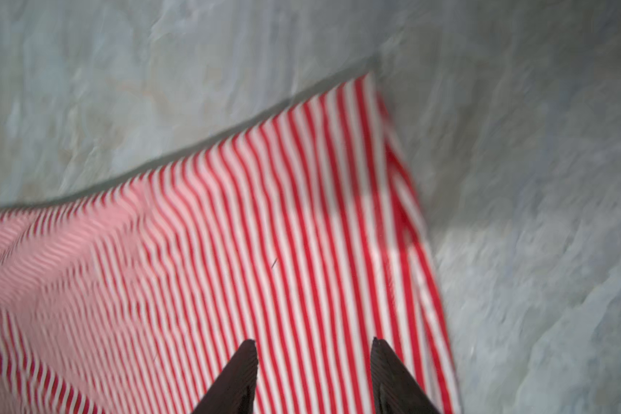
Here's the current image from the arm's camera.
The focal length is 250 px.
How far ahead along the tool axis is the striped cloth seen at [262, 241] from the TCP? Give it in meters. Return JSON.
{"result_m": 0.064}
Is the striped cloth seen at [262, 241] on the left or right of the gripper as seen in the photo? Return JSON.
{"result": "left"}
